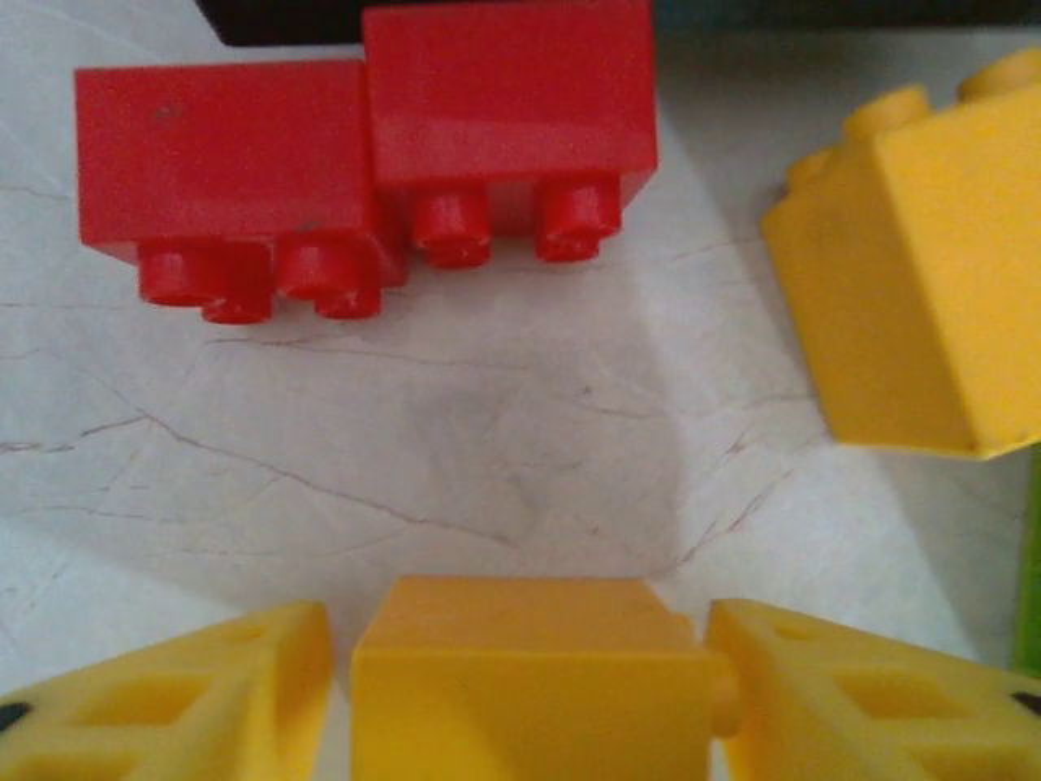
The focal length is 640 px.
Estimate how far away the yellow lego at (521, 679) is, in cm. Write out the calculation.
True size ~ 3.6 cm
Endpoints: (352, 679), (714, 679)
Size in pixels = 714 - 352 = 362 px
Depth = focal length * true size / size in pixels = 640 * 3.6 / 362 = 6.4 cm
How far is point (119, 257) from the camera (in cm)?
7.4
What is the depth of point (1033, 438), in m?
0.070
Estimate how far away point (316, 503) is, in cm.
9.8
